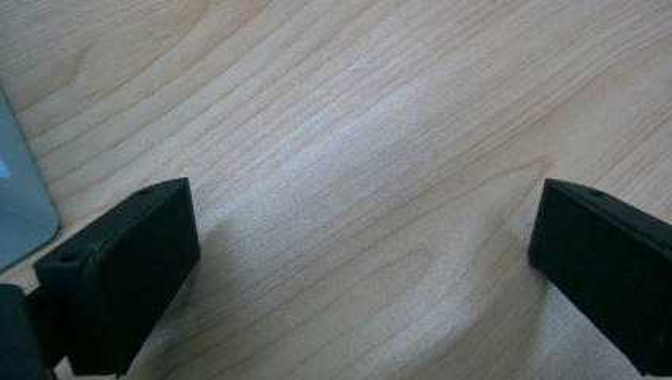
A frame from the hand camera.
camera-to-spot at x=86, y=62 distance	12.2 centimeters
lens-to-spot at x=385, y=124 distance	11.2 centimeters
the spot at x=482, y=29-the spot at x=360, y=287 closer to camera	the spot at x=360, y=287
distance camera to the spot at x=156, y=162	10.6 centimeters
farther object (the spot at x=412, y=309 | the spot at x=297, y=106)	the spot at x=297, y=106
